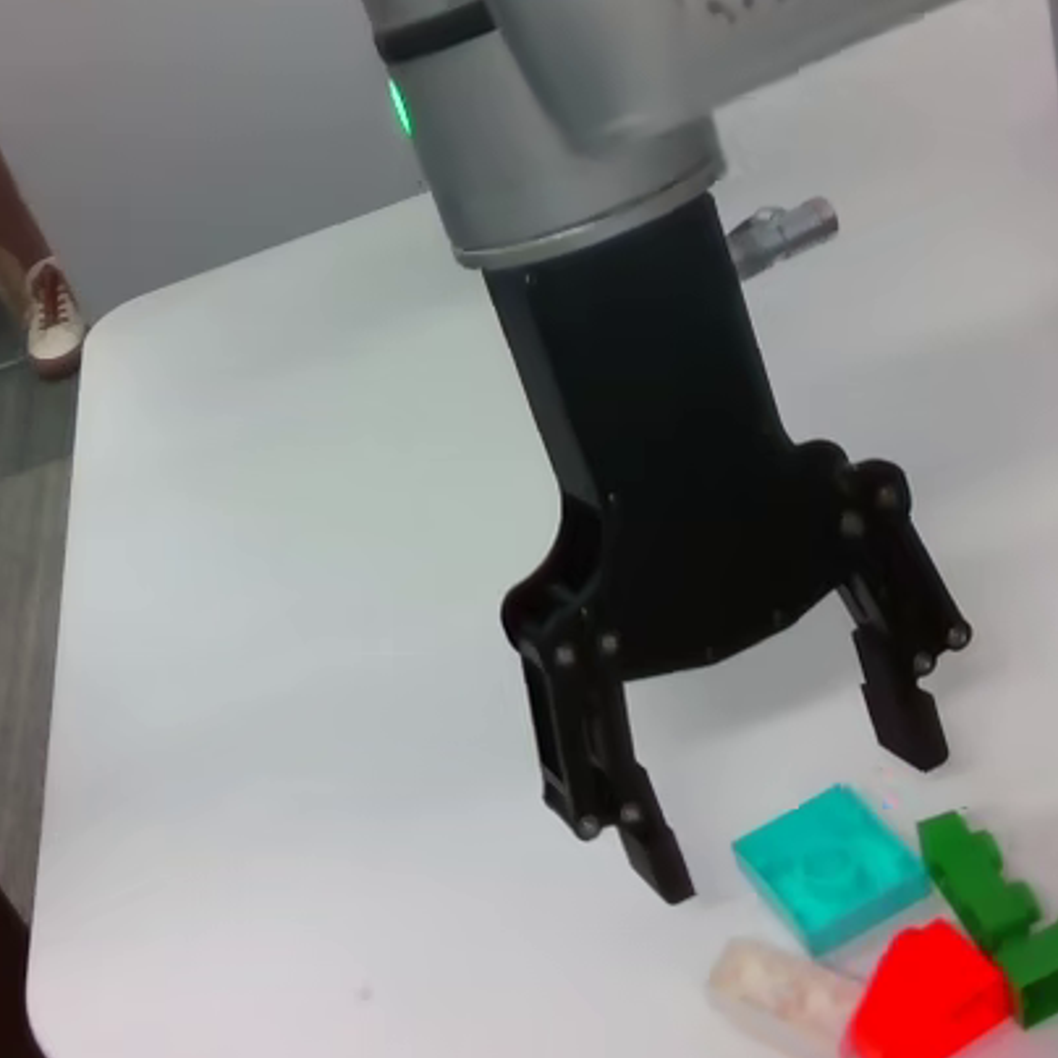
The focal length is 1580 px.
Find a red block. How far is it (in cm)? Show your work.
Pixel: (941, 996)
Endpoints: (853, 1046), (984, 954)
Size in pixels = sqrt((984 - 853)^2 + (1046 - 954)^2) = 160 px
Physical size ≈ 3.3 cm
Depth = focal length * physical size / size in pixels = 1580 * 3.3 / 160 = 32.6 cm
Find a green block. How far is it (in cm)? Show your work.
Pixel: (999, 912)
Endpoints: (938, 818), (1018, 941)
Size in pixels = sqrt((1018 - 938)^2 + (941 - 818)^2) = 147 px
Physical size ≈ 3.1 cm
Depth = focal length * physical size / size in pixels = 1580 * 3.1 / 147 = 33.3 cm
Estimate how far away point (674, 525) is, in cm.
32.6
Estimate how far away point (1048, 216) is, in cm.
54.7
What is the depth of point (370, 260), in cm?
68.5
